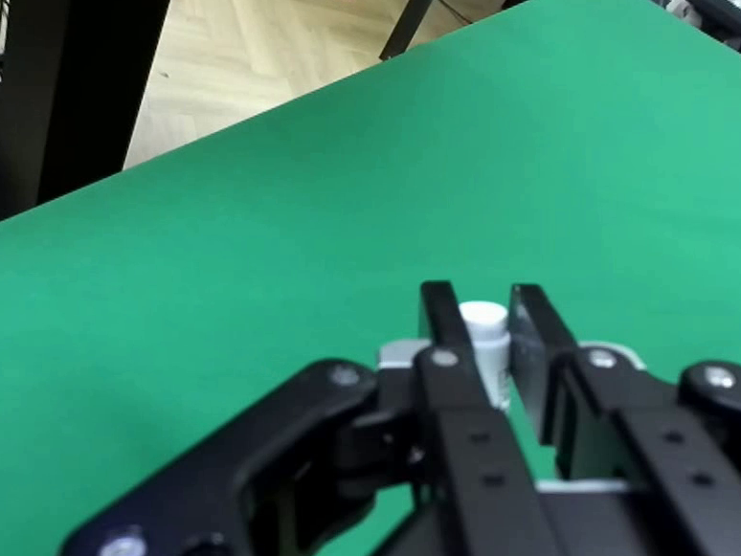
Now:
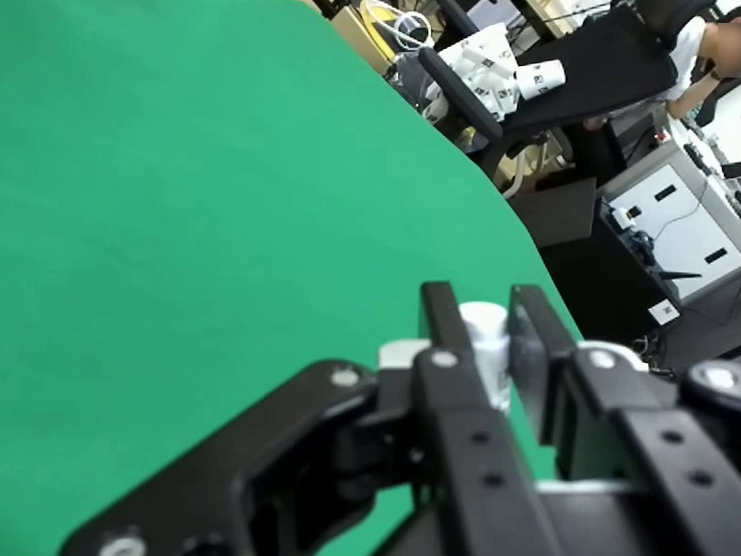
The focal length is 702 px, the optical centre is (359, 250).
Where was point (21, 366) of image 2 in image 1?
hidden
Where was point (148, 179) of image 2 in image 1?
[623, 220]
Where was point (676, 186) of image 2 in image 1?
out of view
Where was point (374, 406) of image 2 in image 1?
on the gripper
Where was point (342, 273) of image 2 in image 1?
out of view
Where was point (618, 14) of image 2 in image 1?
out of view
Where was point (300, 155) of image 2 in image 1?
[694, 146]
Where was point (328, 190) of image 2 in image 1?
[733, 176]
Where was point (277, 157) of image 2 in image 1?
[683, 156]
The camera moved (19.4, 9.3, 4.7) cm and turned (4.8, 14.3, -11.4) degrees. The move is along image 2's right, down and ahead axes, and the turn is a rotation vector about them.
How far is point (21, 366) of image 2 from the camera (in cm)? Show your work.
Same point in image 1: hidden, so can't triangulate
Depth ≈ 32.8 cm
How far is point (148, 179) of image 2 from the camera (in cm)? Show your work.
Same point in image 1: (623, 220)
Lens distortion: small
Without the rotation = (623, 220) rotated by (-4.8, -14.3, 11.4) degrees = (433, 312)
Shift in x = 433 - 148 = 285 px
Pixels from centre = 433 - 359 = 74 px
Depth = (focal length · move right - pixels from centre · move ahead) / shift = (702 · 19.4 - 74 · 4.7) / 285 = (13618.8 - 347.8) / 285 = 13271 / 285 = 46.6 cm
